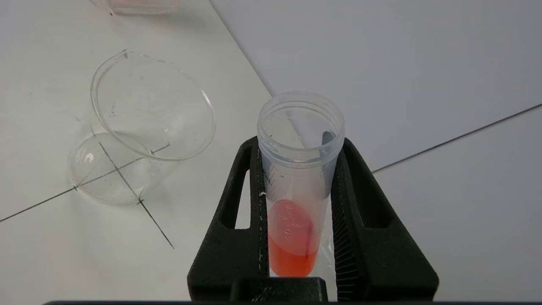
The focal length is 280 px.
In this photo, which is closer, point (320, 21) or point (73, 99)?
point (73, 99)

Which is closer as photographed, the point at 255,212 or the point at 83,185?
the point at 255,212

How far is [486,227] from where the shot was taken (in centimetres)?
35.5

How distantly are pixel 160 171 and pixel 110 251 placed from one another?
0.272 feet

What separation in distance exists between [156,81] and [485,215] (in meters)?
0.408

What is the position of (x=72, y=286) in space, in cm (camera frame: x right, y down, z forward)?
(-14.0, 9.1, 19.1)

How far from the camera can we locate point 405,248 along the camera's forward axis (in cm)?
7.3

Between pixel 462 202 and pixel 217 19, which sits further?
pixel 217 19

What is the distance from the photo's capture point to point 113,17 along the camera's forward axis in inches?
12.04

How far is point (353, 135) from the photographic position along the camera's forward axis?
0.404 metres

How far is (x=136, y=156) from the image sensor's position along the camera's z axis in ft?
0.847

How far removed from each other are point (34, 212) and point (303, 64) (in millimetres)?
346

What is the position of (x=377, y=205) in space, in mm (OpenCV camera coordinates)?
(34, 16, 90)

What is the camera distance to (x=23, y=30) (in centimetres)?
24.0

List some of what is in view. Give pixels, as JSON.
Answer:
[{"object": "glass beaker", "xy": [139, 127]}]

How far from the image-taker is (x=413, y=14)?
307 millimetres

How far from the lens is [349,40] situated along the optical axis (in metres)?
0.355

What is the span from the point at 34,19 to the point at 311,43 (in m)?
0.304
